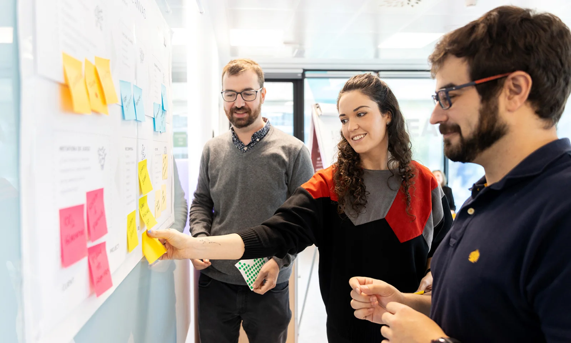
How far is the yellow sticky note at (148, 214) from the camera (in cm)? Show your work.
Endpoints: (140, 197), (151, 227)
Physical size ≈ 8.6 cm
Apparent size = √((151 − 140)² + (227 − 197)²) = 32 px
Focal length ≈ 360 px
Distance from the camera = focal length × physical size ÷ apparent size = 360 × 8.6 ÷ 32 = 96.8 cm
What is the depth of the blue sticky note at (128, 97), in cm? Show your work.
Endpoints: (124, 80), (130, 120)
Physical size ≈ 8.7 cm
Apparent size = √((130 − 124)² + (120 − 80)²) = 40 px
Distance from the camera = focal length × physical size ÷ apparent size = 360 × 8.7 ÷ 40 = 78.3 cm
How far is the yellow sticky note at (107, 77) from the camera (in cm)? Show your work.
Endpoints: (101, 57), (111, 104)
Physical size ≈ 8.8 cm
Apparent size = √((111 − 101)² + (104 − 57)²) = 48 px
Distance from the camera = focal length × physical size ÷ apparent size = 360 × 8.8 ÷ 48 = 66.0 cm
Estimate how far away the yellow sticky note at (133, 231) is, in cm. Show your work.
Endpoints: (131, 212), (132, 250)
Physical size ≈ 8.9 cm
Apparent size = √((132 − 131)² + (250 − 212)²) = 38 px
Distance from the camera = focal length × physical size ÷ apparent size = 360 × 8.9 ÷ 38 = 84.3 cm
